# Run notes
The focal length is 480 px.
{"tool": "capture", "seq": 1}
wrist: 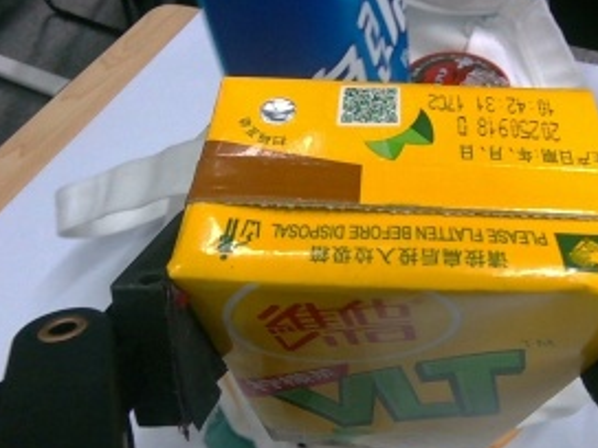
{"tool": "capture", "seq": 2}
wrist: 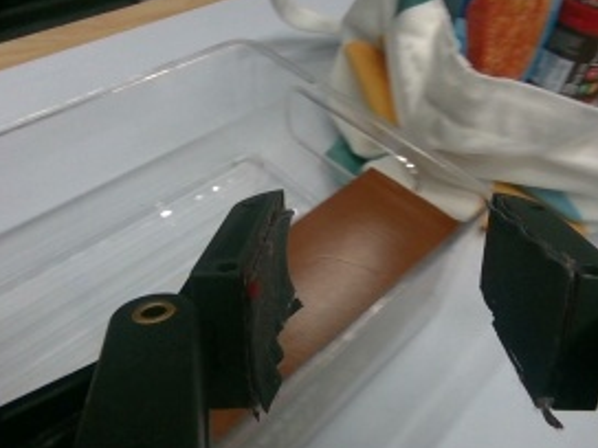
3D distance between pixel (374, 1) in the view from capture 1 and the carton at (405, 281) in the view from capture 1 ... 17.4 centimeters
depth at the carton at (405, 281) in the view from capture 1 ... 6.4 centimeters
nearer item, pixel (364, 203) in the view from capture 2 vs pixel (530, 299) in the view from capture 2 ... pixel (530, 299) in the view from capture 2
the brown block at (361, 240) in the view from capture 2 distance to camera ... 18.1 centimeters
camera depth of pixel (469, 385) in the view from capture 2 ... 20.8 centimeters
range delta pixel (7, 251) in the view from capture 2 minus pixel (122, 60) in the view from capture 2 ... -12.3 centimeters
